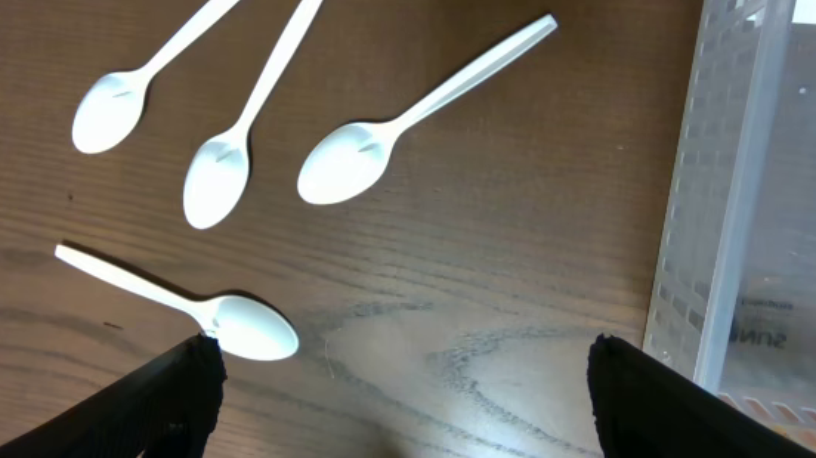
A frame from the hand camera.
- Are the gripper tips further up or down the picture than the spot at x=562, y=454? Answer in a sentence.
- The gripper tips are further up in the picture.
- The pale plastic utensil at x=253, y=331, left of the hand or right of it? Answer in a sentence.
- I'd say left.
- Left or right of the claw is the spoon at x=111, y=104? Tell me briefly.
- Left, I think.
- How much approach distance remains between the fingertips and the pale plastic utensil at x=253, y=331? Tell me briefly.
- Something like 15.3cm.
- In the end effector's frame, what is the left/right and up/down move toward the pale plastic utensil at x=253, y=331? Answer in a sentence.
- Shift 8.9cm left and 13.2cm down.
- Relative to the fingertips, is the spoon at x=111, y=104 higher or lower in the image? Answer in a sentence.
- The spoon at x=111, y=104 is higher in the image.
